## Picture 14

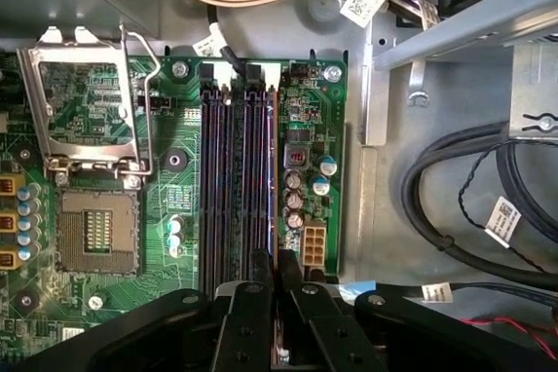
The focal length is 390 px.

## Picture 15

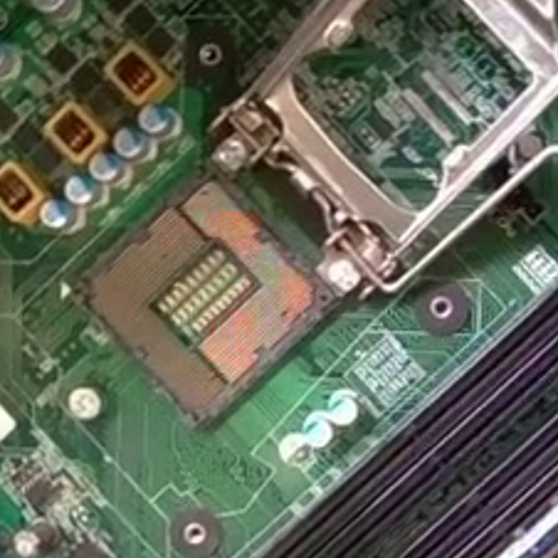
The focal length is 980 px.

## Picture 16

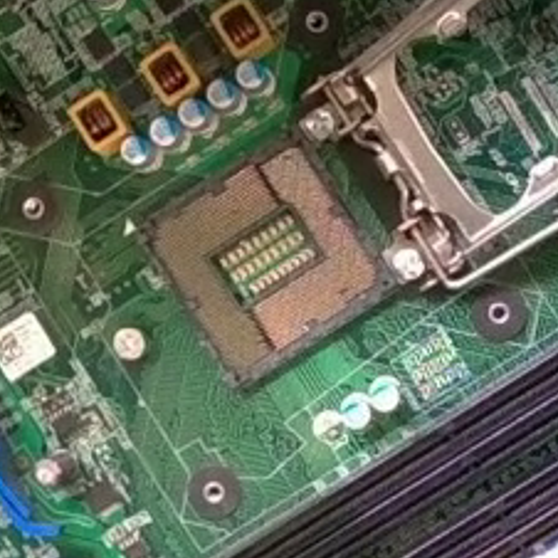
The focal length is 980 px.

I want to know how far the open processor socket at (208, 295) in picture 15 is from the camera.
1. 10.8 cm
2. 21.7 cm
2
